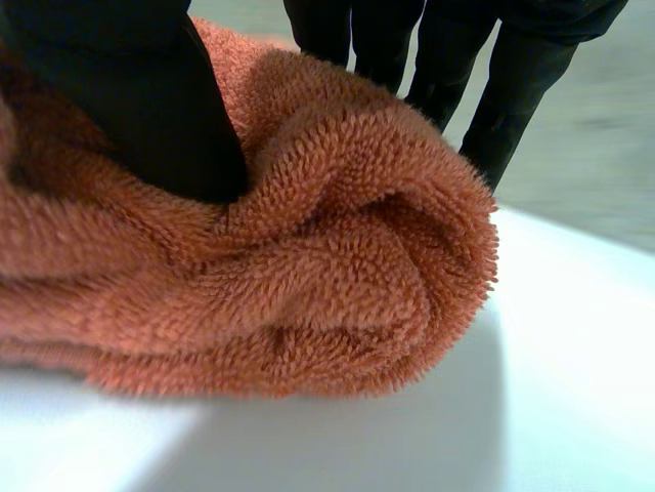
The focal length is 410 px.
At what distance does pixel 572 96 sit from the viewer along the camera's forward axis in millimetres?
401

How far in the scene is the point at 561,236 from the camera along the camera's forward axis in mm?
382

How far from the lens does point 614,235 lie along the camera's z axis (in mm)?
420

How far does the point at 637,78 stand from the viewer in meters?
0.38

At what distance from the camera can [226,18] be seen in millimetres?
510

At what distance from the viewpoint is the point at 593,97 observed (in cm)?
39.5

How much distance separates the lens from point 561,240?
0.36 metres

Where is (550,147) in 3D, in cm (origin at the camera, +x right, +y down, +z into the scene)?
(23.7, -10.0, 42.0)

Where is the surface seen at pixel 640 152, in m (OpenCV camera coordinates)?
(0.311, -0.089, 0.393)

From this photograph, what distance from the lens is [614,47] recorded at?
1.241 feet

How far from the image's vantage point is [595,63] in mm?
387
